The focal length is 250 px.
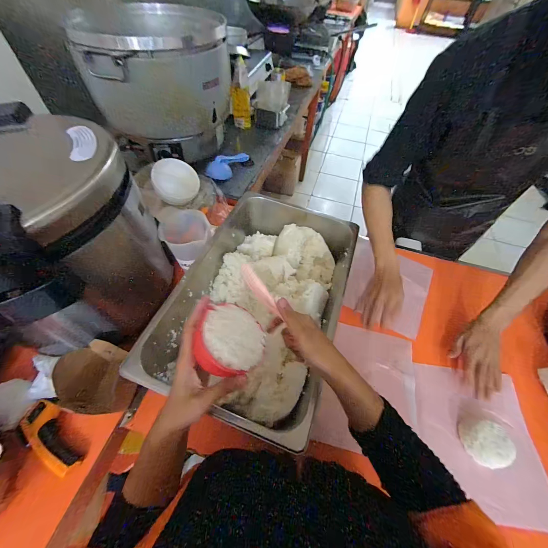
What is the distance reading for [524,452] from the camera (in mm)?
509

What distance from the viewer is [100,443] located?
472 millimetres

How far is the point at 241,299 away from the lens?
64.7 cm

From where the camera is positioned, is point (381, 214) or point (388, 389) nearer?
point (388, 389)

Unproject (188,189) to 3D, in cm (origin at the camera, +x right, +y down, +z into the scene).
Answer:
(-25.3, -24.9, 73.1)

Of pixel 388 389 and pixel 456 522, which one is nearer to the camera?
pixel 456 522

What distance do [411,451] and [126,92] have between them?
1.101 meters

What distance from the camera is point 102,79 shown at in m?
0.708

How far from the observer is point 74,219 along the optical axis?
1.155 ft

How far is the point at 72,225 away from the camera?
351mm

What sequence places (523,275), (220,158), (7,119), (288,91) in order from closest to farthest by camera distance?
(7,119) < (523,275) < (220,158) < (288,91)

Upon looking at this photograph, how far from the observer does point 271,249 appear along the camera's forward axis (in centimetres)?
66.5

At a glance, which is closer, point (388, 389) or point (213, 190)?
point (388, 389)

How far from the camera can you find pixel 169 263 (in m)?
0.615

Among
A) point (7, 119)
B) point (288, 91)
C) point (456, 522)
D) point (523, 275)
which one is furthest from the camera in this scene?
point (288, 91)

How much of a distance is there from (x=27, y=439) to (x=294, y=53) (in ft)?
7.807

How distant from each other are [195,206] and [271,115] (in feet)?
2.493

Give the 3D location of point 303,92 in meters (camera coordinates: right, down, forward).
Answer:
(0.180, -1.095, 1.503)

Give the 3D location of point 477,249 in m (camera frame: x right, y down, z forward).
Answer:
(0.971, -0.115, 1.184)

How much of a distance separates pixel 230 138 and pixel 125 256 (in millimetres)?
909

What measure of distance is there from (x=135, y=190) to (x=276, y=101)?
3.157ft

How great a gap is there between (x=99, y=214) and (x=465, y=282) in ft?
2.944

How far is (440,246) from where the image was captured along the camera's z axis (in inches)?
30.83
